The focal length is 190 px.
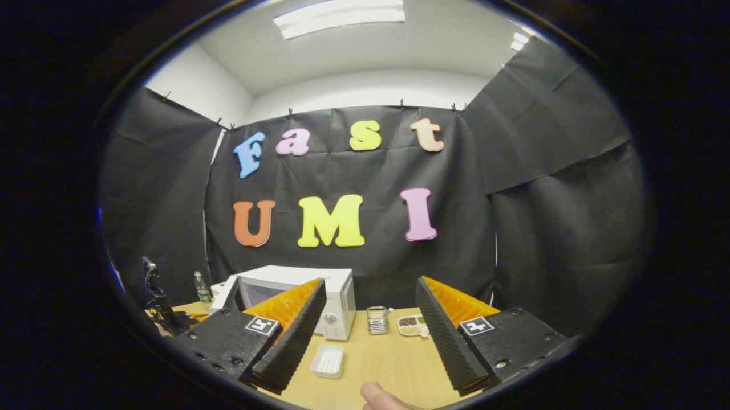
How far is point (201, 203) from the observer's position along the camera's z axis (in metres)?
0.966

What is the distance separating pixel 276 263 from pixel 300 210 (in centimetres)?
39.0

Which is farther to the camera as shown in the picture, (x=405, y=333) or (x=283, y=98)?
(x=283, y=98)

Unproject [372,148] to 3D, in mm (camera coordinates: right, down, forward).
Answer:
(63, -487, 1010)

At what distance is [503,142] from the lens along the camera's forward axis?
68.6cm

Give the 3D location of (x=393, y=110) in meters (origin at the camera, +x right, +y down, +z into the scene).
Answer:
(0.213, -0.839, 1.021)

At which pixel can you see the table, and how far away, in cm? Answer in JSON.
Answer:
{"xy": [388, 359], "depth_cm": 42.4}

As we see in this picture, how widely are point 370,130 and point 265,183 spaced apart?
752mm

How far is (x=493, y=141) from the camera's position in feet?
2.514

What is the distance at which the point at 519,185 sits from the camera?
0.660m

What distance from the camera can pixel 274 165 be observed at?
105.3 cm

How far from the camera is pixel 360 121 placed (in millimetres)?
1029

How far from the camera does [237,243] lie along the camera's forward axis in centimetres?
99.3

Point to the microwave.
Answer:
(340, 302)

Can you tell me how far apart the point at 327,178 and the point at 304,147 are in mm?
298

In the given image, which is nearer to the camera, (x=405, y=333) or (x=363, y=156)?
(x=405, y=333)

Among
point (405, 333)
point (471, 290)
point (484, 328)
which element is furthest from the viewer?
point (471, 290)

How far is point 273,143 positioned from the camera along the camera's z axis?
3.499ft

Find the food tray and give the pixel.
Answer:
[413,326]

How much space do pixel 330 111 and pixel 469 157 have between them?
3.142 feet
